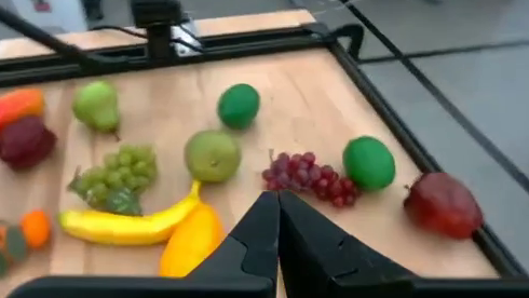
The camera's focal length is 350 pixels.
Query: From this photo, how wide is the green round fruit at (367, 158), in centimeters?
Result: 6.6 centimeters.
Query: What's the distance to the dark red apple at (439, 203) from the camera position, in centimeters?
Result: 42.0 centimeters.
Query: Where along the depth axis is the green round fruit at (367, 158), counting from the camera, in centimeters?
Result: 47.9 centimeters.
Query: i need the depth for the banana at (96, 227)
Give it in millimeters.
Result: 430 millimeters.
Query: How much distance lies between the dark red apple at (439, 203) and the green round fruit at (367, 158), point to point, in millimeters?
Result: 104 millimeters.
